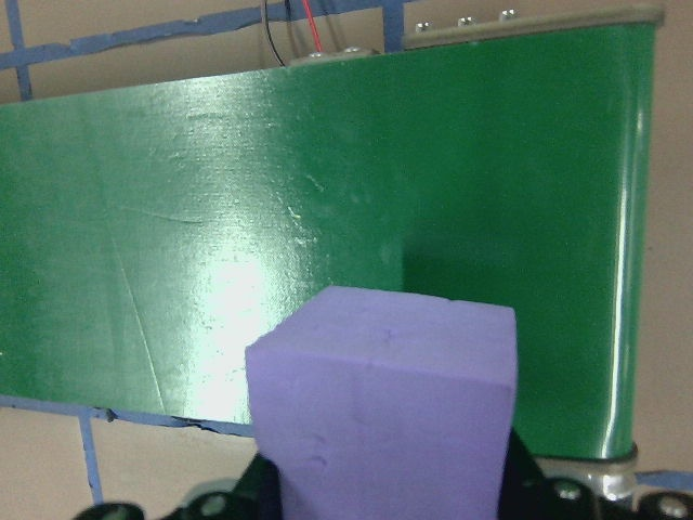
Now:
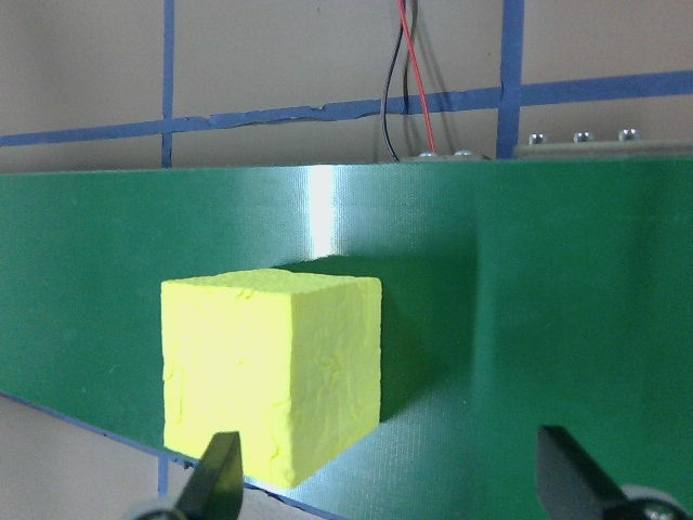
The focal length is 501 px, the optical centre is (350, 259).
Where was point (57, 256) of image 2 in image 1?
out of view
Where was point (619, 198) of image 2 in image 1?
[503, 75]
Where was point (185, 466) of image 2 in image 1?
[109, 419]
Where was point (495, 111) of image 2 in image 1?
[379, 9]
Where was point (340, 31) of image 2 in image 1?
out of view
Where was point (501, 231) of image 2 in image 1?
[397, 122]
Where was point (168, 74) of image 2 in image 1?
out of view
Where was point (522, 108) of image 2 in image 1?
[406, 5]
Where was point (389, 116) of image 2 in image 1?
[271, 23]
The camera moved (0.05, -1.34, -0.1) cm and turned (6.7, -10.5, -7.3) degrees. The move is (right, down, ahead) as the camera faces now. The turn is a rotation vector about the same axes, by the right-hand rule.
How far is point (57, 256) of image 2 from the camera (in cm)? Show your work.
In image 1: out of view, so can't triangulate
Depth ~ 30.6 cm
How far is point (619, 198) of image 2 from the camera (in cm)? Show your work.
In image 1: (503, 75)
Lens distortion: small
Corrected for the turn = (503, 75) rotated by (-6.7, 10.5, 7.3) degrees = (623, 155)
Shift in y = 155 - 198 = -43 px
Pixels from centre = 155 - 259 = -104 px
Depth = (focal length * move down - pixels from centre * move ahead) / shift = (501 * (-1.34) - (-104) * (-0.1)) / (-43) = (-671.34 - 10.4) / (-43) = -681.74 / (-43) = 15.9 cm
